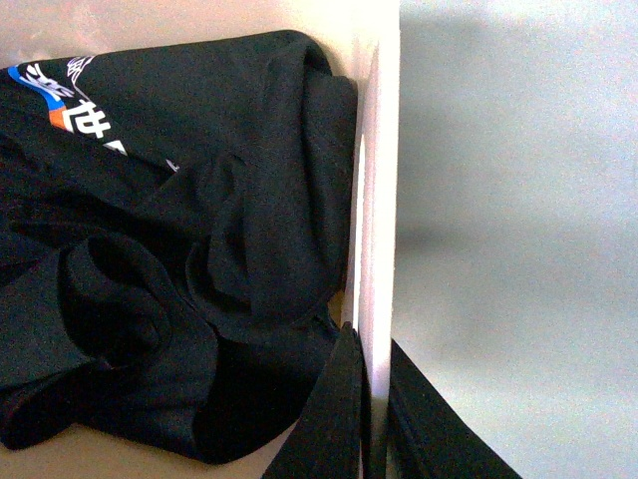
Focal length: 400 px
The camera is separated from the point at (138, 377) by 10.0 in.
Measured from the camera, the point at (322, 229) is 7.0 in away.
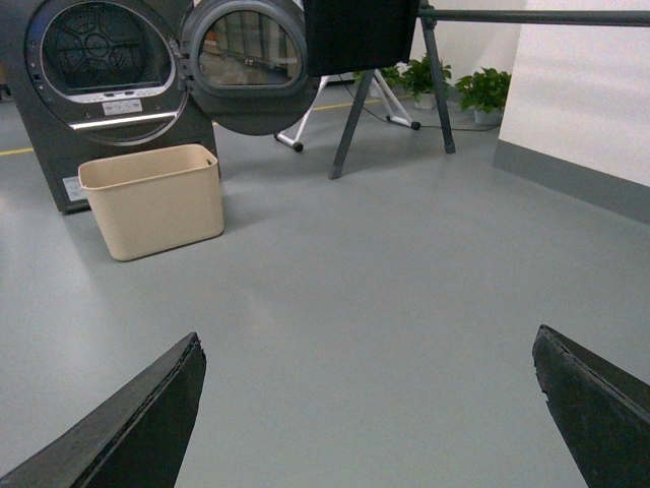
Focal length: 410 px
The camera is separated from the point at (148, 453) by 3.0 in.
Measured from the camera, the point at (182, 440) is 3.5 in away.
